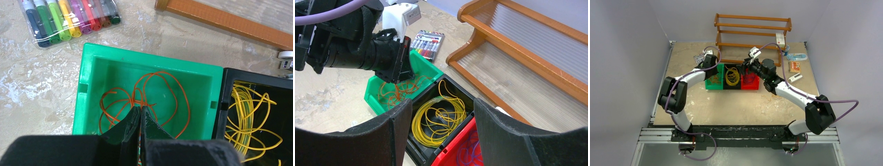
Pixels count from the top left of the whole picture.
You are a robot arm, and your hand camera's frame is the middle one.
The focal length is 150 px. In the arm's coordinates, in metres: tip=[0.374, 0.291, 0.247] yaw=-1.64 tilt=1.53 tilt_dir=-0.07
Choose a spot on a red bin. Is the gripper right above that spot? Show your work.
Red bin: pixel (457, 145)
Where the gripper would land: (447, 143)
Error right in the picture ≈ 0.019 m
Error up in the picture ≈ 0.001 m
Picture right, in the arm's axes = (cos(yaw), sin(yaw)) = (cos(-1.64), sin(-1.64)) = (-0.069, -0.998)
Picture up, in the arm's axes = (-sin(yaw), cos(yaw)) = (0.998, -0.069)
Move = error right × picture right + error up × picture up = 0.019 × (-0.069, -0.998) + 0.001 × (0.998, -0.069) = (0.000, -0.019) m
Goal = tip + move = (0.374, 0.291) + (0.000, -0.019) = (0.374, 0.272) m
Distance to move = √(0.000² + (-0.019)²) = 0.019 m
Lined up (within 0.02 m)? 0.019 < 0.02, so yes
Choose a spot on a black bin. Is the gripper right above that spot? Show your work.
Black bin: pixel (457, 88)
Where the gripper would land: (447, 143)
Error right in the picture ≈ 0.025 m
Error up in the picture ≈ 0.121 m
Picture right, in the arm's axes = (cos(yaw), sin(yaw)) = (cos(-1.64), sin(-1.64)) = (-0.069, -0.998)
Picture up, in the arm's axes = (-sin(yaw), cos(yaw)) = (0.998, -0.069)
Move = error right × picture right + error up × picture up = 0.025 × (-0.069, -0.998) + 0.121 × (0.998, -0.069) = (0.119, -0.033) m
Goal = tip + move = (0.374, 0.291) + (0.119, -0.033) = (0.493, 0.258) m
Distance to move = √(0.119² + (-0.033)²) = 0.123 m
Lined up (within 0.02 m)? 0.123 ≥ 0.02, so no
